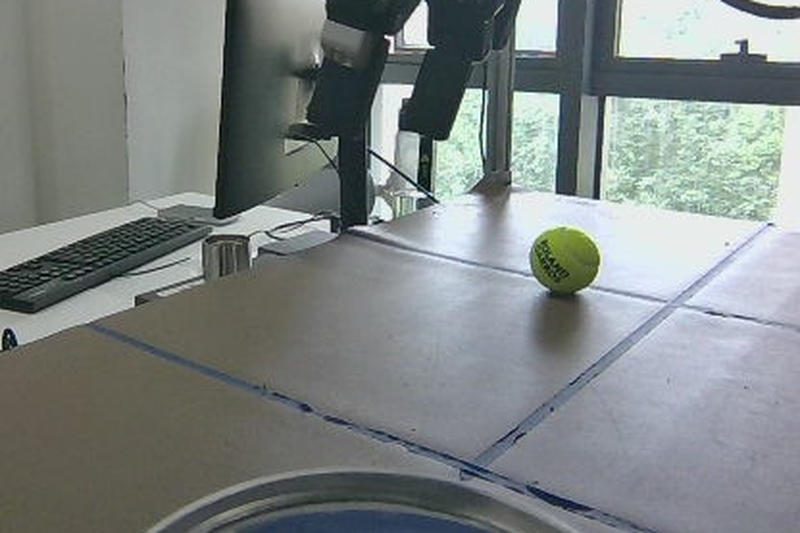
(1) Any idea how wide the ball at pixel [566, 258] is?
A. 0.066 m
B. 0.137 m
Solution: A
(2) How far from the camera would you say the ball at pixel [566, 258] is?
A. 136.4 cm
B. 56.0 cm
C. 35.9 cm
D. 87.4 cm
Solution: D
